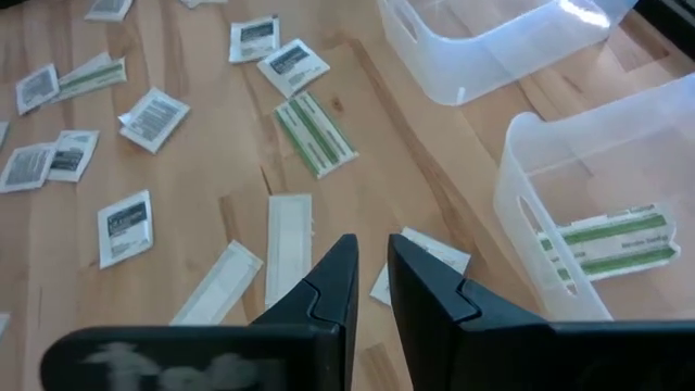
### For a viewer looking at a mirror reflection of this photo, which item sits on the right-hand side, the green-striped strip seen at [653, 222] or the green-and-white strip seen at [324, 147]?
the green-and-white strip

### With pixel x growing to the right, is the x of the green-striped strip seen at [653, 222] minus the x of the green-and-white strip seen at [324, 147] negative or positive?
positive

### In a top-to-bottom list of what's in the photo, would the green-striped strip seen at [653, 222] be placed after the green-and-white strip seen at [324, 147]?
yes

